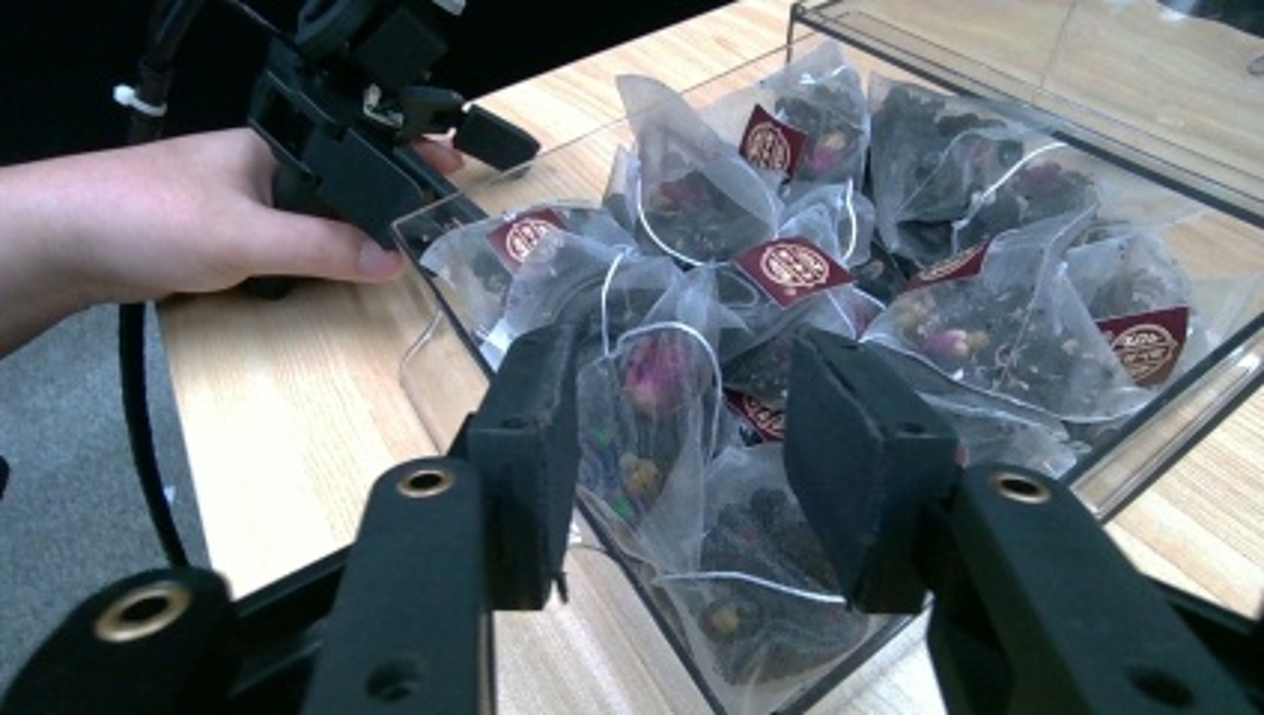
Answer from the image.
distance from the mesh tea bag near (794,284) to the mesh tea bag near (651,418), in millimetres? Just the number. 43
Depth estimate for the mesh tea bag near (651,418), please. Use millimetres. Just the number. 131
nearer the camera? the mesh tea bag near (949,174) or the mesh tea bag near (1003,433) mesh tea bag near (1003,433)
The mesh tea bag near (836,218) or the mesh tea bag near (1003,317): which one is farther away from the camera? mesh tea bag near (836,218)
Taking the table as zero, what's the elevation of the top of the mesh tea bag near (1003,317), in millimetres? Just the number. 107
